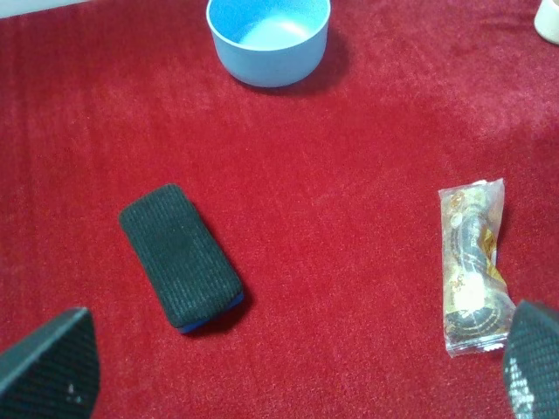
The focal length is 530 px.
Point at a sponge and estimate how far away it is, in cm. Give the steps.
Position in the image: (181, 257)
Endpoints: (147, 275), (213, 237)
Span in pixels = √((213 - 147)² + (275 - 237)²) = 76 px
True span ≈ 5.4 cm
Distance = focal length · true span / span in pixels = 530 · 5.4 / 76 = 37.7 cm
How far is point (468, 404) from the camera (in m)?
0.349
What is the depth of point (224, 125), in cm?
48.9
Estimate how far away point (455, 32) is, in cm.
54.7
